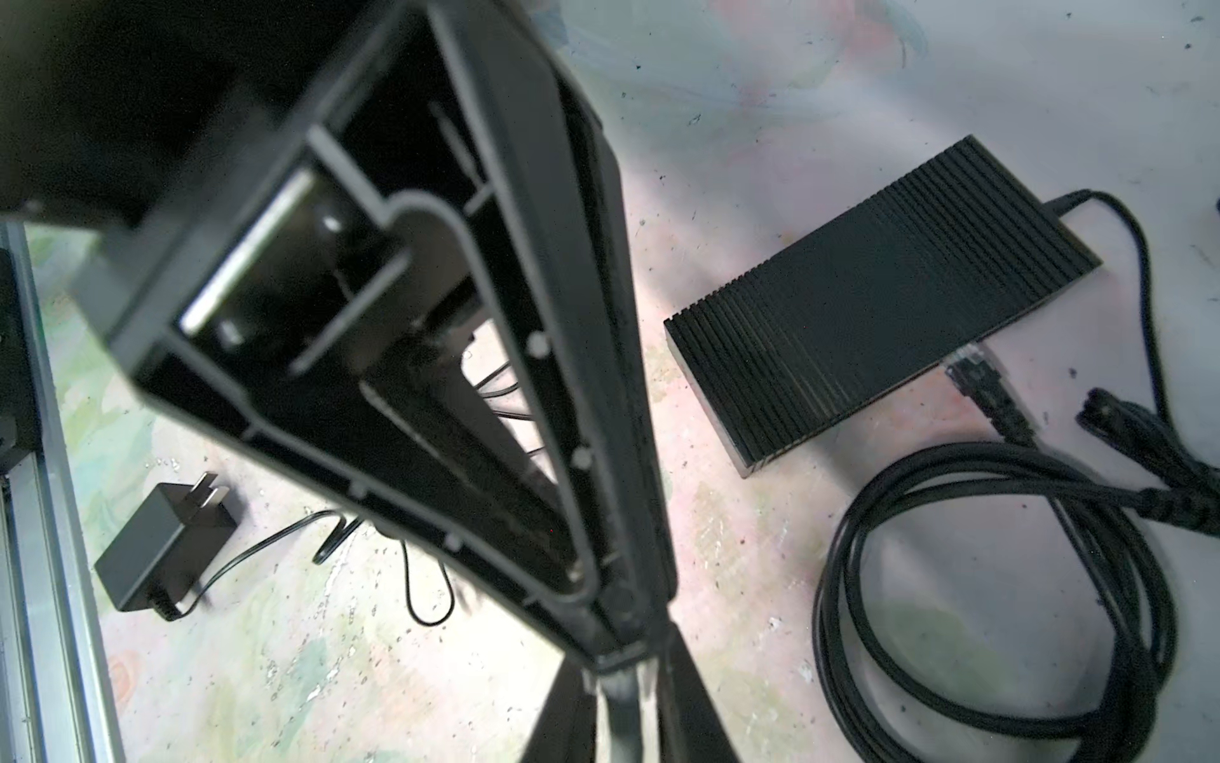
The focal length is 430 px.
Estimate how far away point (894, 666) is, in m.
0.154
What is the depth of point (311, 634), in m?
0.212
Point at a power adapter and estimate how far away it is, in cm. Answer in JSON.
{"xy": [877, 297], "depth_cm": 16.6}
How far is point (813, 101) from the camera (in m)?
0.223
